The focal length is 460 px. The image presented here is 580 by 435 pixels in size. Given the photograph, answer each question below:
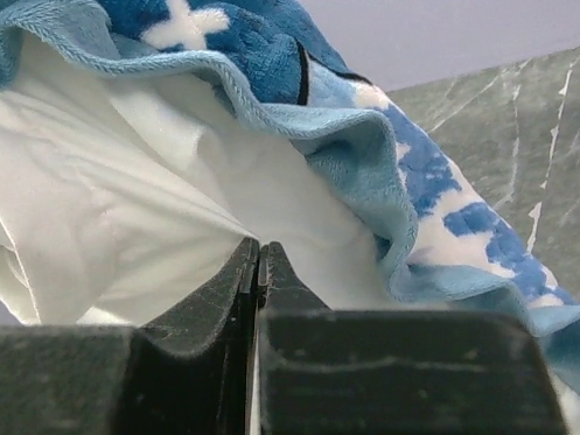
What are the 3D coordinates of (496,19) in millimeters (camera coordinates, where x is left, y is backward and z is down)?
(-284, -619, -273)

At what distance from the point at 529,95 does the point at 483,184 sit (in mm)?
157

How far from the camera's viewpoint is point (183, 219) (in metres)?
0.164

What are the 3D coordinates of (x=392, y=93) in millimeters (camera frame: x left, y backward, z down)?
(-177, -786, -214)

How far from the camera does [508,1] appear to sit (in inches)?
23.39

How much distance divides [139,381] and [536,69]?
0.702m

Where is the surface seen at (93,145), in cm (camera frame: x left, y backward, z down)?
(7.0, -16.1, -2.6)

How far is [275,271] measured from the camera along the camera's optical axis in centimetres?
11.6

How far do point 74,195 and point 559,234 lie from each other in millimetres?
431

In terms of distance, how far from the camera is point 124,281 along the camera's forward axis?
0.172 metres

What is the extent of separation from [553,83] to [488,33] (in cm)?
12.3

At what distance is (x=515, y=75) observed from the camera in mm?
627

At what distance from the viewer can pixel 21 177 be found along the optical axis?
0.502 feet

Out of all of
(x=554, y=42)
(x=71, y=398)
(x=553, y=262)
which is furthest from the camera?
(x=554, y=42)

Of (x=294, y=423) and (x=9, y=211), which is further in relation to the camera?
(x=9, y=211)

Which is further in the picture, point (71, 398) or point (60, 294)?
point (60, 294)

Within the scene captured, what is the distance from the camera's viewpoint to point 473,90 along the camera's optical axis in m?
0.659

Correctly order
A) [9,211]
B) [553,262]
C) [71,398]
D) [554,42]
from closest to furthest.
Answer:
[71,398], [9,211], [553,262], [554,42]

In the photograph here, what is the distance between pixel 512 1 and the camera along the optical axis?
0.592 meters

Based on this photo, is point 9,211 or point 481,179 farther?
point 481,179

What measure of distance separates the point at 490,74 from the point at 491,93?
5.0 centimetres

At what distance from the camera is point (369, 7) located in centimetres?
69.3

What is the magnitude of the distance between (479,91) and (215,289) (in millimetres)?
650
